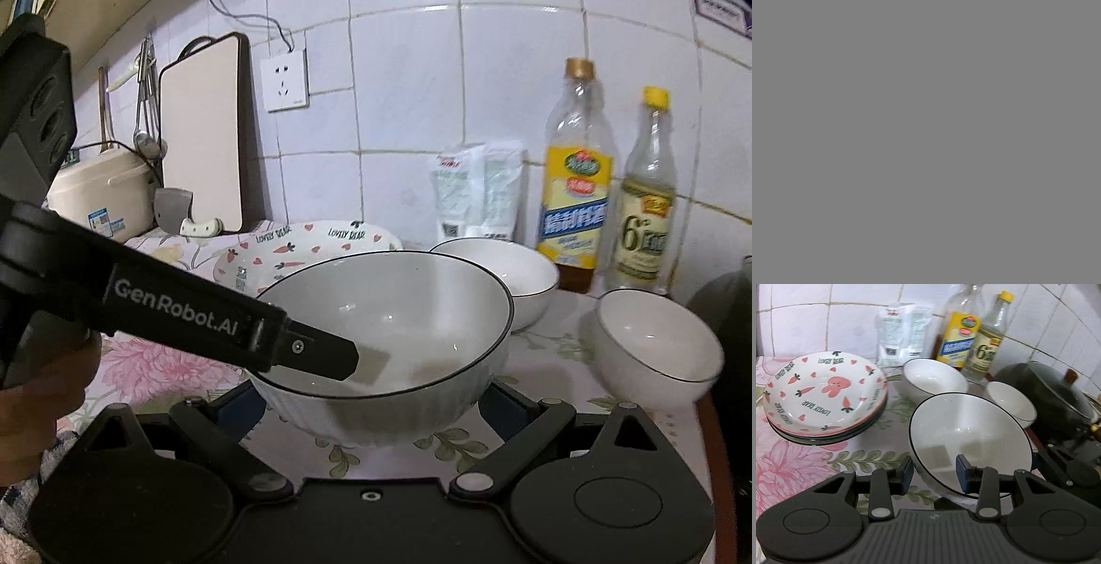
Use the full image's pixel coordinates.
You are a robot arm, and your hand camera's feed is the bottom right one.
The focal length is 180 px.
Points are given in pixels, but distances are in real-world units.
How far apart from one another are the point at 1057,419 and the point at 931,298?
0.402 metres

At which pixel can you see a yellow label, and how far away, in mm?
(962, 331), 350 mm

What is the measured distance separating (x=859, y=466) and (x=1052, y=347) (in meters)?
0.695

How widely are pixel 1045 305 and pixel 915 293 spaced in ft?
1.282

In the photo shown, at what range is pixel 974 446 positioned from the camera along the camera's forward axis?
195 mm

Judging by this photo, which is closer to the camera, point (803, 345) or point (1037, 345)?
point (803, 345)

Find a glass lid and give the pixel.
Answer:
(1058,387)

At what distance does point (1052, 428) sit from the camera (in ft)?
1.220

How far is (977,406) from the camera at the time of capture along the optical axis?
0.645ft

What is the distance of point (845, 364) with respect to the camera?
300mm

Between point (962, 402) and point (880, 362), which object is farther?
point (880, 362)

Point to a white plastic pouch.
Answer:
(902, 334)

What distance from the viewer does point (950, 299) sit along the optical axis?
1.106 ft

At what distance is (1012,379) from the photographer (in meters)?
0.584

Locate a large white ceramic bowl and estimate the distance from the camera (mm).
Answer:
(970, 432), 201 mm

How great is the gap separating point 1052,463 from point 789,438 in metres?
0.290

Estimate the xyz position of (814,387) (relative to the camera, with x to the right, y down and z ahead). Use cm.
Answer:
(-18.7, -5.8, 25.4)

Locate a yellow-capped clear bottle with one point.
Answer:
[990,346]

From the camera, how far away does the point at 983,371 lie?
1.455 ft

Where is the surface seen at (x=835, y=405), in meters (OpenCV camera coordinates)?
(-0.136, -0.026, 0.243)

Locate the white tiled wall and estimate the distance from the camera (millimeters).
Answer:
[857,302], 300 millimeters

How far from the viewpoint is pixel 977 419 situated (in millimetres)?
199

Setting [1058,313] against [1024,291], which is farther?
[1058,313]
